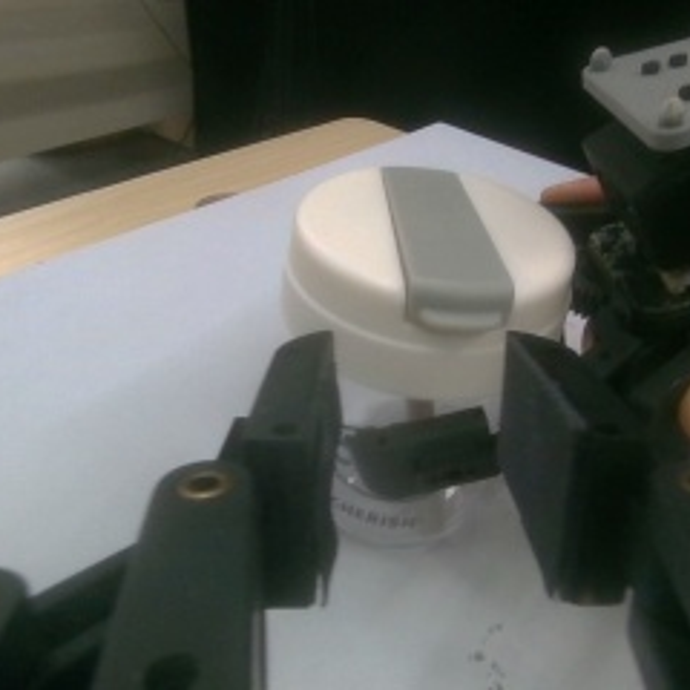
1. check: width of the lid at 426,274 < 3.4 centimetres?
No
